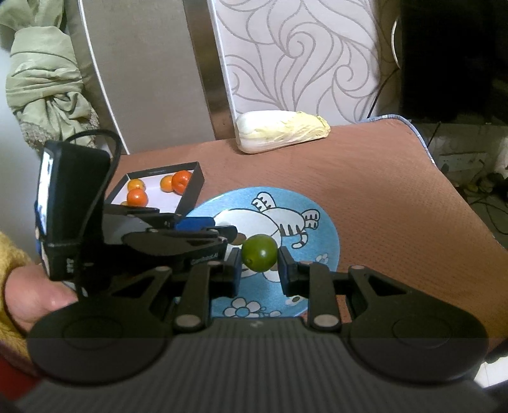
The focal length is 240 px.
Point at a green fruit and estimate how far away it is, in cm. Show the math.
Pixel: (260, 248)
Opposite edges: (259, 234), (259, 272)
Apparent size = 272 - 234 = 38 px
True size ≈ 2.4 cm
Distance = focal length · true size / apparent size = 240 · 2.4 / 38 = 15.2 cm
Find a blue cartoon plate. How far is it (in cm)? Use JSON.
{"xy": [295, 221], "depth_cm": 30.6}
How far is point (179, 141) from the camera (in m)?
0.611
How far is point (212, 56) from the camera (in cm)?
46.6
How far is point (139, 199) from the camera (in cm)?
37.5
